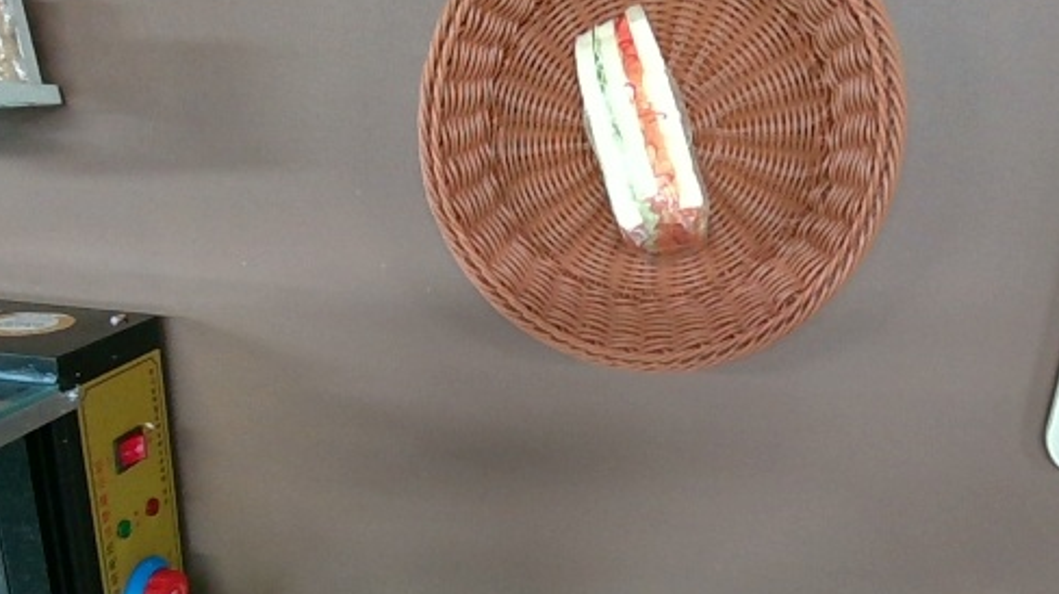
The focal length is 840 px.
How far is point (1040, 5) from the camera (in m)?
0.514
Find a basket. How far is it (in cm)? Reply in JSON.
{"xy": [532, 237], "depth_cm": 57.4}
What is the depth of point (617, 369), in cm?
61.5
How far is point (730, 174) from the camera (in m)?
0.554
